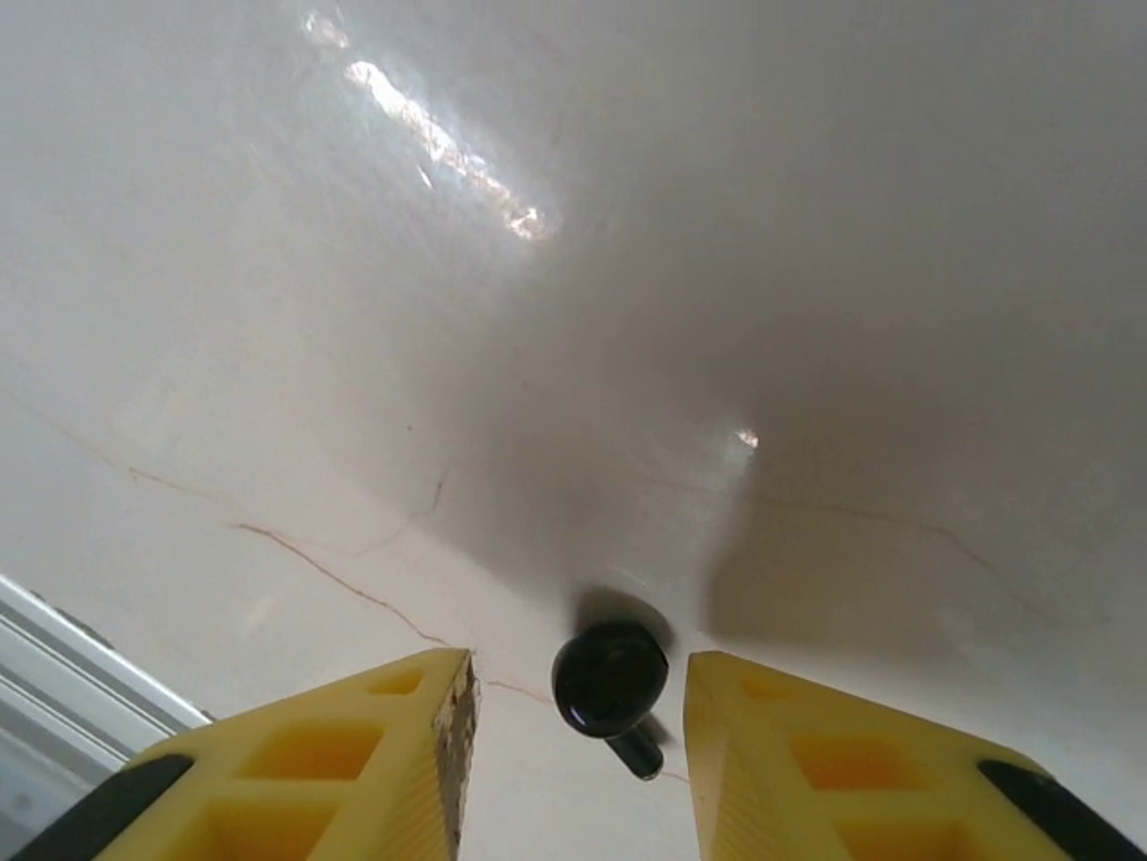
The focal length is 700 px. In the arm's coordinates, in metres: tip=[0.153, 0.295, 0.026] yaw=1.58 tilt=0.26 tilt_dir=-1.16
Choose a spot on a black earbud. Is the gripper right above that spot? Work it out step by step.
Black earbud: at (610, 682)
Where the gripper would land: (580, 683)
Offset right in the image ≈ 0.004 m
Offset up in the image ≈ 0.003 m
Image right, in the arm's axes = (cos(yaw), sin(yaw)) = (cos(1.58), sin(1.58)) = (-0.009, 1.000)
Image up, in the arm's axes = (-sin(yaw), cos(yaw)) = (-1.000, -0.009)
Move = offset right · image right + offset up · image up = 0.004 · (-0.009, 1.000) + 0.003 · (-1.000, -0.009) = (-0.003, 0.004) m
Target = tip + move = (0.153, 0.295) + (-0.003, 0.004) = (0.150, 0.299) m
Length of the move = √((-0.003)² + 0.004²) = 0.005 m
Lined up (within 0.02 m)? 0.005 < 0.02, so yes
